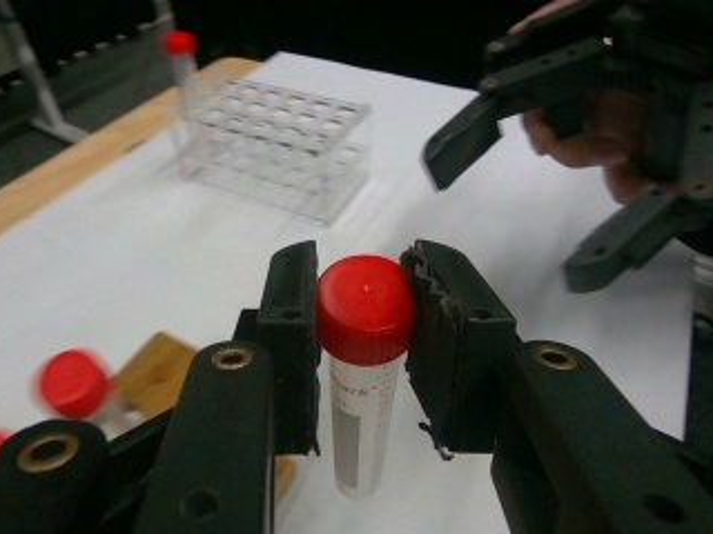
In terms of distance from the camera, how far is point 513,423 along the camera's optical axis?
69mm

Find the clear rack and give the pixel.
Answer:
(277, 143)

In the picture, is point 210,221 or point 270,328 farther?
point 210,221

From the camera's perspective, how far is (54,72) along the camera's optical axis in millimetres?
1988

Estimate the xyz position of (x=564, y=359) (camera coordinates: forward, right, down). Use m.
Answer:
(0.071, 0.029, 0.013)

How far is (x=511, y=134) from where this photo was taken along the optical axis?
1.642 feet

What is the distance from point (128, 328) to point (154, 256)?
70mm

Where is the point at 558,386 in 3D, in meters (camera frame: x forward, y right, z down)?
(0.064, 0.026, 0.015)

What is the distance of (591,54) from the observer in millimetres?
205

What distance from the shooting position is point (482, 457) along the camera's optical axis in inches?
10.49

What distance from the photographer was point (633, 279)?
0.363 m

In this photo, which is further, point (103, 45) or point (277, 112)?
point (103, 45)

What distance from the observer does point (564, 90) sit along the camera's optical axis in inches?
8.45

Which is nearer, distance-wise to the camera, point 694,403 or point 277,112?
point 694,403

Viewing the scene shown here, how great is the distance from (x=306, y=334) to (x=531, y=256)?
0.336 meters

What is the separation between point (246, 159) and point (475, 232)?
0.668 feet

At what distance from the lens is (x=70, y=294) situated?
342mm

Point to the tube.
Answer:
(364,368)

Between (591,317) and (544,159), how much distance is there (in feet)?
0.630
